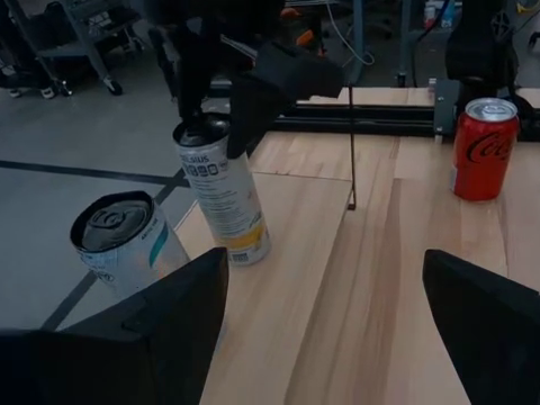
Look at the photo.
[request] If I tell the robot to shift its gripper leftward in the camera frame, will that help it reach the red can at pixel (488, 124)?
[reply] no
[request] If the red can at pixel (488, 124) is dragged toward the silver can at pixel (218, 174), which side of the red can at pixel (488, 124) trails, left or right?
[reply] right
